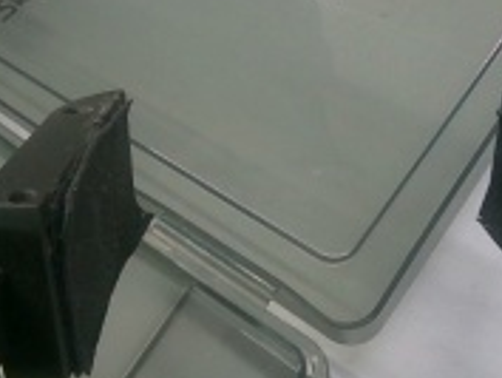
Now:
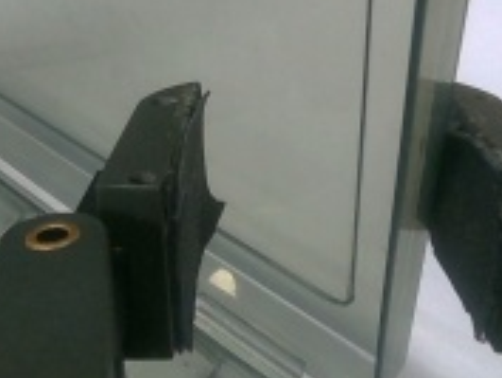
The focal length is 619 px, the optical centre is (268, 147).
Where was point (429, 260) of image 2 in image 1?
hidden
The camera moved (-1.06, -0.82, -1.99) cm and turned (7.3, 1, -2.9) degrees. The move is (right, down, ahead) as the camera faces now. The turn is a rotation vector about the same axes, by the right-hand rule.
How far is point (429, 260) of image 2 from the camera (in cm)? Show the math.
Match in image 1: hidden, so can't triangulate
Depth by eye ≈ 17.9 cm
